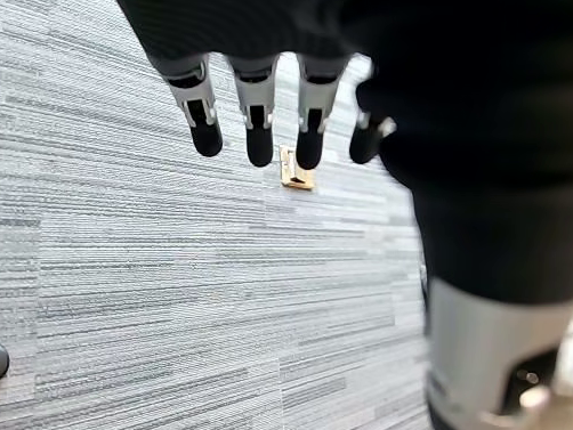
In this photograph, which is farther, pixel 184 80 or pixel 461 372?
pixel 184 80

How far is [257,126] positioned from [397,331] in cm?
102.5

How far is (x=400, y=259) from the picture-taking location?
112.3 centimetres

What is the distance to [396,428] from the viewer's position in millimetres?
979

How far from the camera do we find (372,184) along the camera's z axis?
3.631ft

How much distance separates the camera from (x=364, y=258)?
102.4cm

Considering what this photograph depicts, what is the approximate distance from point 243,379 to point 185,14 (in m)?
0.768

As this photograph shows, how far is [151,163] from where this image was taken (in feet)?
2.318

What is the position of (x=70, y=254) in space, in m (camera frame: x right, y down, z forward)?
(-0.342, 0.064, 0.604)

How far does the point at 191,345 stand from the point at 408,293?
70.7 centimetres

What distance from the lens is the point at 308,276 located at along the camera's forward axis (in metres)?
0.890

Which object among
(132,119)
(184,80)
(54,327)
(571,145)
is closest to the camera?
(571,145)

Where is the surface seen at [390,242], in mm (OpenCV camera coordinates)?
(330, 87, 1114)

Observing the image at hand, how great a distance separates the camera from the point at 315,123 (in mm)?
155

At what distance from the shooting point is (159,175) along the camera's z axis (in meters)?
0.712

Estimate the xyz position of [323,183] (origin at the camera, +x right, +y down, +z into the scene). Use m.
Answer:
(0.102, -0.087, 0.978)

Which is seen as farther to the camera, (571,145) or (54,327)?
(54,327)

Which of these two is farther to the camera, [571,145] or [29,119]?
[29,119]

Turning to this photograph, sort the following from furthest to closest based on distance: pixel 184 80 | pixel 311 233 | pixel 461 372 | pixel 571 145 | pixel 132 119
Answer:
pixel 311 233
pixel 132 119
pixel 184 80
pixel 461 372
pixel 571 145

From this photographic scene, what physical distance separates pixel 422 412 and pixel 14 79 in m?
1.253

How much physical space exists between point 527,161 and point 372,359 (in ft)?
3.390

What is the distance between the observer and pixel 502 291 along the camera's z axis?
4.9cm

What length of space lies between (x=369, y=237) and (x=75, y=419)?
78.0cm
